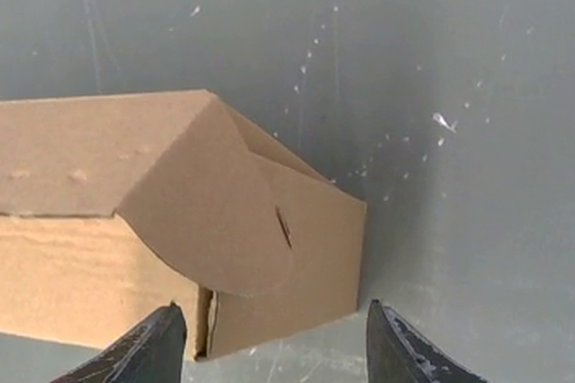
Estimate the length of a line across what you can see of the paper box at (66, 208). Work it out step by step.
Physical size: about 7.0 cm
Edge pixels: (66, 100), (66, 341)
Size in the image = 341 - 100 = 241 px
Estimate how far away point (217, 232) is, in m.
0.168
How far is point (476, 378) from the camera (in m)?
0.102
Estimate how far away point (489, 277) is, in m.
0.322
